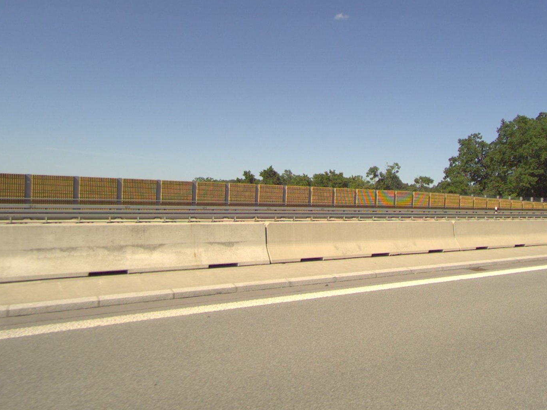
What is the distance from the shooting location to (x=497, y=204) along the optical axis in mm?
37343

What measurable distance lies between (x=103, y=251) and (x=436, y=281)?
19.1ft

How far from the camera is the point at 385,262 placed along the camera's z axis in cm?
836

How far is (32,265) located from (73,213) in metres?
13.5

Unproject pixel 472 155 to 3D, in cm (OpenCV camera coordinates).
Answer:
(2817, -679, 5499)

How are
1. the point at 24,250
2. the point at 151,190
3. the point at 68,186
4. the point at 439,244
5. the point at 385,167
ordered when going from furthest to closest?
the point at 385,167 → the point at 151,190 → the point at 68,186 → the point at 439,244 → the point at 24,250

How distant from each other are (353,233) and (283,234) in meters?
1.94

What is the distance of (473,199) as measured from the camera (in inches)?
1398

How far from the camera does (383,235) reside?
9657 millimetres

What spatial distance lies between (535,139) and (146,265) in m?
53.9

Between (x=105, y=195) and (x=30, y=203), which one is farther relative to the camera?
(x=105, y=195)

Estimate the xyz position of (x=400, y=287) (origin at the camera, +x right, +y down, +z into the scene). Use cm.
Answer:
(219, 136, 673)

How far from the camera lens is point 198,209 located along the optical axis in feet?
69.1

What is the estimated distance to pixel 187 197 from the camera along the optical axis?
22.1 metres

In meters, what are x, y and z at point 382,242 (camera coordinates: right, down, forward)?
(2.66, 0.88, 9.54)

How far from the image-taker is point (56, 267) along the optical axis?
6.04 meters

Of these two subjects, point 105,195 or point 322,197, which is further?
point 322,197

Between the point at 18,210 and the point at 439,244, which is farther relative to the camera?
the point at 18,210

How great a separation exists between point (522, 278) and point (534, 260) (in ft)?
10.3

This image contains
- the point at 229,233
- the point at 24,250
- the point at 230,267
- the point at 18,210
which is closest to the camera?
the point at 24,250

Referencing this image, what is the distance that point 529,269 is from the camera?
8.61 meters

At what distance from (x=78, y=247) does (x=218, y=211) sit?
1546 centimetres

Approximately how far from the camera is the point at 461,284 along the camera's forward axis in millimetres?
7013
